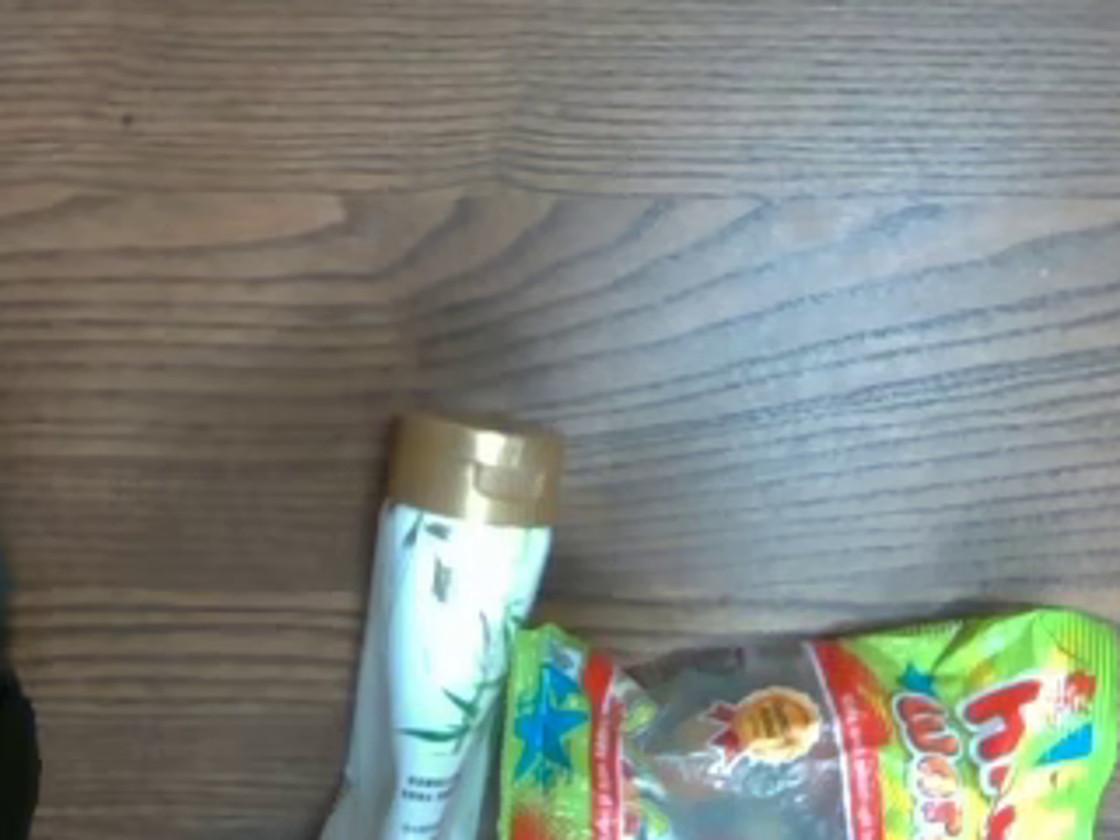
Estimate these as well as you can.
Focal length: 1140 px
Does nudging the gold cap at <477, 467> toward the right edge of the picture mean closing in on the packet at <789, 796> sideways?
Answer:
yes
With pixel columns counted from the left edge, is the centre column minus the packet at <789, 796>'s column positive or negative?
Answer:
negative
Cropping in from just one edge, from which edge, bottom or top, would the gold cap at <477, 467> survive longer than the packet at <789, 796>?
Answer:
bottom
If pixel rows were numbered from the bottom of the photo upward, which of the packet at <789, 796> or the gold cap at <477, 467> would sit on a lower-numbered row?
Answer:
the packet
